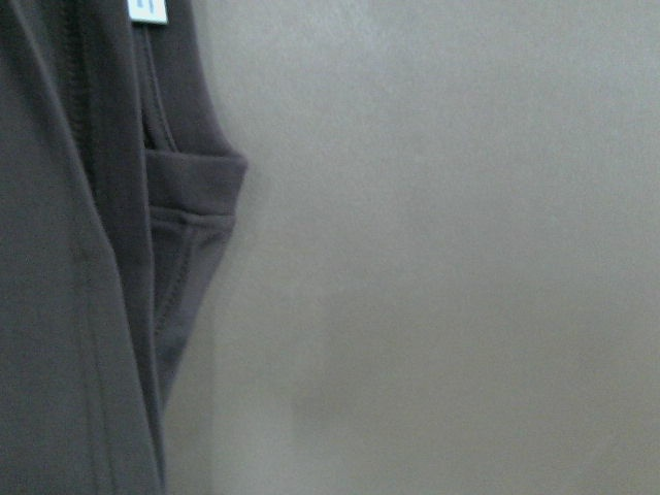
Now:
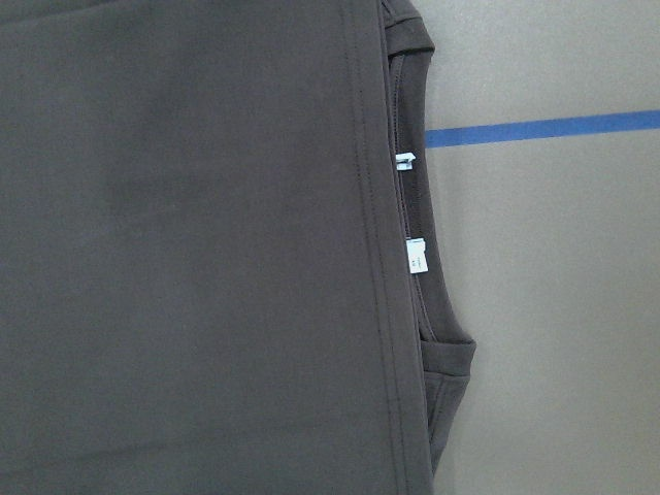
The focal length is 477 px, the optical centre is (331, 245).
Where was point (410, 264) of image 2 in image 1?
[133, 4]
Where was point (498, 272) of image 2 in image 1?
[289, 47]
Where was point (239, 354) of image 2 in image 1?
out of view
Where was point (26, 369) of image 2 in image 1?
out of view
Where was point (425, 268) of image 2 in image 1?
[162, 17]
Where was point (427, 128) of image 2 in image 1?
out of view
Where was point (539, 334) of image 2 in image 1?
[349, 155]
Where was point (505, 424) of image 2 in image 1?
[291, 300]
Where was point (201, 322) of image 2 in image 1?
out of view
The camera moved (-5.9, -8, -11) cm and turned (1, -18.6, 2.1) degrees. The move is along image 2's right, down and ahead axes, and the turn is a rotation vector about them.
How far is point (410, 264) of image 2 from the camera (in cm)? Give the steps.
Match in image 1: (133, 4)
Lens distortion: small
With the camera's turn undone = (133, 4) rotated by (-1, 18.6, -2.1) degrees = (291, 36)
Shift in y = 36 − 264 = -228 px
Pixels from centre = 36 − 245 = -209 px
Depth = (focal length × move down − pixels from centre × move ahead) ÷ shift = (477 × (-8) − (-209) × (-11)) ÷ (-228) = (-3816 − 2299) ÷ (-228) = -6115 ÷ (-228) = 26.8 cm
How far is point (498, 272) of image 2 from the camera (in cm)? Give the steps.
Match in image 1: (289, 47)
Lens distortion: small
With the camera's turn undone = (289, 47) rotated by (-1, 18.6, -2.1) degrees = (438, 51)
Shift in y = 51 − 272 = -221 px
Pixels from centre = 51 − 245 = -194 px
Depth = (focal length × move down − pixels from centre × move ahead) ÷ shift = (477 × (-8) − (-194) × (-11)) ÷ (-221) = (-3816 − 2134) ÷ (-221) = -5950 ÷ (-221) = 26.9 cm
